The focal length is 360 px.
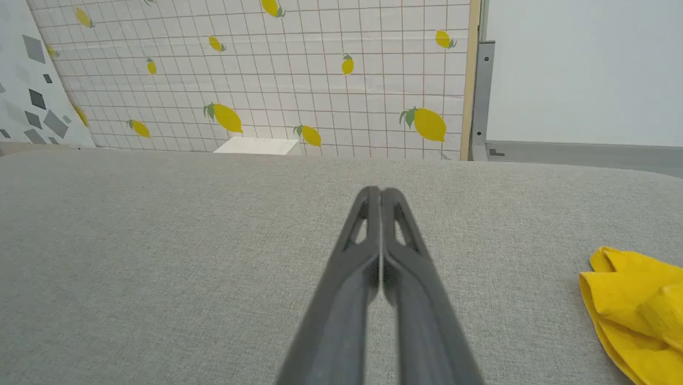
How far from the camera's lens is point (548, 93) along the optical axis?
0.917 meters

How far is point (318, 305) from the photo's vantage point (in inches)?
2.85

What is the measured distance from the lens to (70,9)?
40.40 inches

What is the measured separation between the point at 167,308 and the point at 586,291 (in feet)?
0.983

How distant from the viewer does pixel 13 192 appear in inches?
18.80

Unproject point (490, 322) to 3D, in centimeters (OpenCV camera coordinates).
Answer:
(9.9, 8.6, 24.1)

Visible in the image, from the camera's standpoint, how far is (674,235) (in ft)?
0.961

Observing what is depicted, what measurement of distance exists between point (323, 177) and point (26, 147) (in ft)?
5.167

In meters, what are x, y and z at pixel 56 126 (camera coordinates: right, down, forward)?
(-1.013, -0.235, 1.325)

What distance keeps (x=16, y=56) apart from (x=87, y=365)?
1.408 metres

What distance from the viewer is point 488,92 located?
0.906m

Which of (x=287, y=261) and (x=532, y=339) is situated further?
(x=287, y=261)

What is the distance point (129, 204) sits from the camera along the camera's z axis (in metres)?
0.413

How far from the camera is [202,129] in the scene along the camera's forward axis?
113.6 cm

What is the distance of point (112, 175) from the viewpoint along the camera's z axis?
0.486m

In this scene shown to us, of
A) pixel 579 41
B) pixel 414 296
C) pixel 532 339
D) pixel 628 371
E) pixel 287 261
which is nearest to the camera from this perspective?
pixel 414 296

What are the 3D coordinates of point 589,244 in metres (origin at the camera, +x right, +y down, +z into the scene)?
(0.206, 0.044, 0.291)

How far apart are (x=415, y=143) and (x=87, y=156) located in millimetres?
693

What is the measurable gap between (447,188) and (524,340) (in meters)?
0.180

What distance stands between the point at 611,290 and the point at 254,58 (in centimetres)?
91.8

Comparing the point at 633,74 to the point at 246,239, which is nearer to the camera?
the point at 246,239

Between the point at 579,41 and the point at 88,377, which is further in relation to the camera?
the point at 579,41

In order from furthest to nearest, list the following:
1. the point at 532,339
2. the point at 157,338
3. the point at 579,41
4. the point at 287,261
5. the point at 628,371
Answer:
1. the point at 579,41
2. the point at 287,261
3. the point at 157,338
4. the point at 532,339
5. the point at 628,371
